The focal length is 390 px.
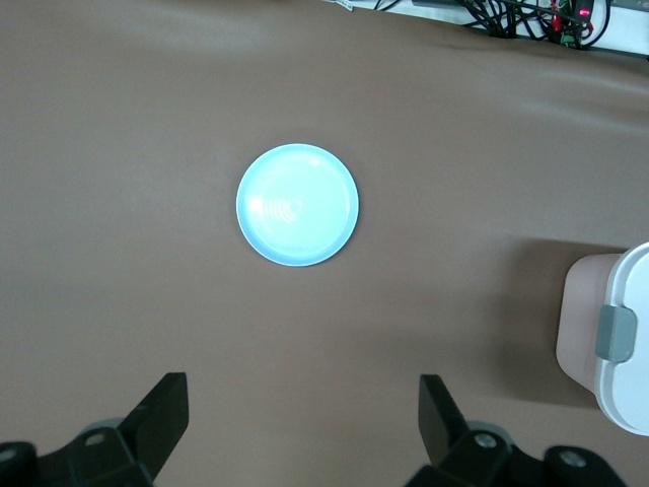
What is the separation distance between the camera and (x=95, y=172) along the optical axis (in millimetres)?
611

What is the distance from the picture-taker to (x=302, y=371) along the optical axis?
61.4 centimetres

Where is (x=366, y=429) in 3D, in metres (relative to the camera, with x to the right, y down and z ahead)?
(0.061, 0.286, 0.615)

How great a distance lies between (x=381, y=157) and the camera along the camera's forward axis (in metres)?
0.61

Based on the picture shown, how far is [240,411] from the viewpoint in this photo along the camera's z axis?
2.019 feet

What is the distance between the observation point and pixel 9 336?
0.61 metres

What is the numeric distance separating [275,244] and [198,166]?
0.17 metres

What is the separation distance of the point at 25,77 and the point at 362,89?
0.53 metres

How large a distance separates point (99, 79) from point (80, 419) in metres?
0.54

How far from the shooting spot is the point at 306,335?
0.61 meters

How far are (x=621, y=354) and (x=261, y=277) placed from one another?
48.0cm

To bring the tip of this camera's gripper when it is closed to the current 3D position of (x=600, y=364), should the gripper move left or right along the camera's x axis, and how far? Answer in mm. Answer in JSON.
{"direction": "right", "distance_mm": 338}

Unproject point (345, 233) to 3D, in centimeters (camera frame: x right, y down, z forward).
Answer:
(2.7, -2.1, 60.1)

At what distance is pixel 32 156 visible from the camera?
0.61 meters

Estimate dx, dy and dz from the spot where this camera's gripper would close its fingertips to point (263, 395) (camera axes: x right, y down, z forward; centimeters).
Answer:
(-9.1, 16.9, 45.1)

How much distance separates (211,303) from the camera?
61.4 centimetres

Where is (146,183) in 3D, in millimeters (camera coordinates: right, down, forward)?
(-283, -101, 611)

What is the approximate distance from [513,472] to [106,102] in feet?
2.31

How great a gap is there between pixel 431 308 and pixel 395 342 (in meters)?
0.08

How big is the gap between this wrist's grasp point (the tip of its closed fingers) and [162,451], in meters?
0.06

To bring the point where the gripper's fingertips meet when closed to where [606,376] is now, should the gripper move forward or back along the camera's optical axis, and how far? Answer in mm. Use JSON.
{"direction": "forward", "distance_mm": 299}

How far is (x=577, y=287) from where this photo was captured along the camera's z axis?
565mm
